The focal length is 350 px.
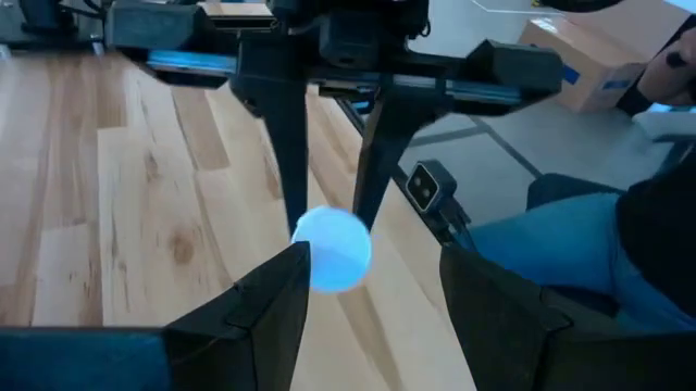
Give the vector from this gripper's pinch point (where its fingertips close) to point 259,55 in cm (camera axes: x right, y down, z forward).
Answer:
(-4.8, -7.8, 3.6)

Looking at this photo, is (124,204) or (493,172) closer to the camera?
(124,204)

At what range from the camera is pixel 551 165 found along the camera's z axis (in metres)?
1.932

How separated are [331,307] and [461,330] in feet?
0.767

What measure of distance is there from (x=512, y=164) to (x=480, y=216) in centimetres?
50.2

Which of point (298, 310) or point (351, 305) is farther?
point (351, 305)

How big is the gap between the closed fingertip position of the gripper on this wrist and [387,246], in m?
0.264

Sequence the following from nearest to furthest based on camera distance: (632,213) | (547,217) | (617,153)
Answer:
(632,213)
(547,217)
(617,153)

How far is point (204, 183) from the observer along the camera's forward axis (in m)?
0.382

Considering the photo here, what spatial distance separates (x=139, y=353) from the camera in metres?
0.034

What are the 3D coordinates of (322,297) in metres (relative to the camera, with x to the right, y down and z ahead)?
(-0.025, 0.089, 0.318)

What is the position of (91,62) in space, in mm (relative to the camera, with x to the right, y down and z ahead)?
(-367, -194, 495)

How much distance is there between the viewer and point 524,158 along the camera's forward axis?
6.365 feet

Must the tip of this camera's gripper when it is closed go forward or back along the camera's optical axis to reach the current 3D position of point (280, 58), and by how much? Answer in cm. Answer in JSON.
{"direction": "forward", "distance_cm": 3.7}

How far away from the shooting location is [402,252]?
36.8 cm

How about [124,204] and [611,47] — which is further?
[611,47]

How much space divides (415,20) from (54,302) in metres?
0.327

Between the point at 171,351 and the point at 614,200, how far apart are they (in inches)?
31.28

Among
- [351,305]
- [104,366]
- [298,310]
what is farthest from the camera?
[351,305]

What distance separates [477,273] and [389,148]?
0.278ft

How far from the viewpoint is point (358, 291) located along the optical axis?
328 mm

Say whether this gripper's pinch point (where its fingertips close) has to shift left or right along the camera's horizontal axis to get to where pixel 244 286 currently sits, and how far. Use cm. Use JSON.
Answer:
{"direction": "left", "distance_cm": 3.2}

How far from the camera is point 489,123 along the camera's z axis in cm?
212.4

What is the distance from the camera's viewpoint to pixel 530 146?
202.5 centimetres

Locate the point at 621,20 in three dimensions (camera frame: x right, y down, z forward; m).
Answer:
(1.844, -1.216, 2.370)

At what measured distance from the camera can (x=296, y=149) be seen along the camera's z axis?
6.19 inches

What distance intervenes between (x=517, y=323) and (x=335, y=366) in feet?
0.796
